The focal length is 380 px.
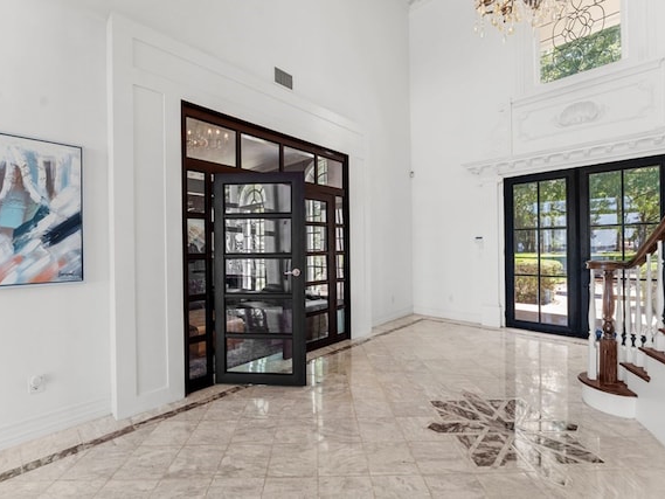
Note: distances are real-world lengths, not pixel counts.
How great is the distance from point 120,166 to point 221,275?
135 centimetres

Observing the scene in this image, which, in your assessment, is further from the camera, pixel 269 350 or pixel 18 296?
pixel 269 350

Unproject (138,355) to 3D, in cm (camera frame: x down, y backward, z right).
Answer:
(90, -314, -164)

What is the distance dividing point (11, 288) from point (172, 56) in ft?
7.50

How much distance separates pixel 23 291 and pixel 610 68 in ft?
23.4

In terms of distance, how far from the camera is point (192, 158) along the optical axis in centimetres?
364

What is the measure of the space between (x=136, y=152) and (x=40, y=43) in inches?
37.2

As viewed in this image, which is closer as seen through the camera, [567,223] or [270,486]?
[270,486]

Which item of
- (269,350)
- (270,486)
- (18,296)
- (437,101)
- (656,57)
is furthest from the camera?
(437,101)

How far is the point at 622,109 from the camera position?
17.2 feet

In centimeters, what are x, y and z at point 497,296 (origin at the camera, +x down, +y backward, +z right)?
(77, -634, 271)

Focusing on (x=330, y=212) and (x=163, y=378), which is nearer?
(x=163, y=378)

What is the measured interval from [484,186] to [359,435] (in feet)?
16.3

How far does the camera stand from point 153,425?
292 centimetres

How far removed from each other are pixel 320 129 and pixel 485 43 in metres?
3.59

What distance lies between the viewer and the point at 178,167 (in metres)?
3.43

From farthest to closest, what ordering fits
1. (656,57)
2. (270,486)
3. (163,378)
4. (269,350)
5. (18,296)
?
(656,57) > (269,350) > (163,378) > (18,296) > (270,486)

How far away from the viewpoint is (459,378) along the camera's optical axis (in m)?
4.00

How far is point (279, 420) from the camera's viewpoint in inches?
119

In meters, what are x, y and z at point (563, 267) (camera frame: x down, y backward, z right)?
(0.26, -5.79, 3.46)

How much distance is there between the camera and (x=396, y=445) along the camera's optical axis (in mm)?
2638

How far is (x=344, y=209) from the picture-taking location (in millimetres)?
5622

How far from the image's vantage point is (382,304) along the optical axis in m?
6.59
